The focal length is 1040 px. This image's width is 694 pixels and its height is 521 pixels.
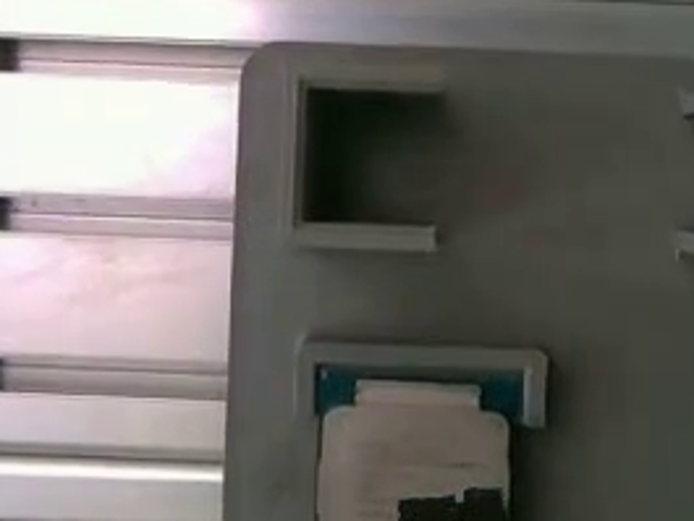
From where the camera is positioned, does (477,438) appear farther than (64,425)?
No

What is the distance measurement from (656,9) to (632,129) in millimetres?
33

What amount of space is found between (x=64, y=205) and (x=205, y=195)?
0.036 m

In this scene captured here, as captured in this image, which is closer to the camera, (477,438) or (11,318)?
(477,438)

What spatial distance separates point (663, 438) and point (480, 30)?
0.360 feet

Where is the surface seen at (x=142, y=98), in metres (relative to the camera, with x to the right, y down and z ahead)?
(-0.051, -0.041, 0.260)

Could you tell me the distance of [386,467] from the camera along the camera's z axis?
24.3 cm

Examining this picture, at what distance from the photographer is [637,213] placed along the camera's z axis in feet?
0.825

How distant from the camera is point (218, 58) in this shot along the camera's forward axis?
26.0 cm

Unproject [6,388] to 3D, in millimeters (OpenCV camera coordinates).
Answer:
(-85, 32, 271)

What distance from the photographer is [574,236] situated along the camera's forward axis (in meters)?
0.252

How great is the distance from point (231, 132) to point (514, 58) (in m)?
0.072

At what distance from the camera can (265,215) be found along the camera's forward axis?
10.00 inches

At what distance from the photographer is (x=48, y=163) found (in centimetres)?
26.3

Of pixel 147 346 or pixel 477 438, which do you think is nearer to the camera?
pixel 477 438

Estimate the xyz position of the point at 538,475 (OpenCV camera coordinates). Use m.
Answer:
(0.046, 0.051, 0.258)

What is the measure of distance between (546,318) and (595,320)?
1.2 cm

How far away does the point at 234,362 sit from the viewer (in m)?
0.257

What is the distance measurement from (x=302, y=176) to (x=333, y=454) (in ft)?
0.221

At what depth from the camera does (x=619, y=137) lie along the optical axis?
250 millimetres

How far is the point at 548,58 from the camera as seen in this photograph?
24.9 cm
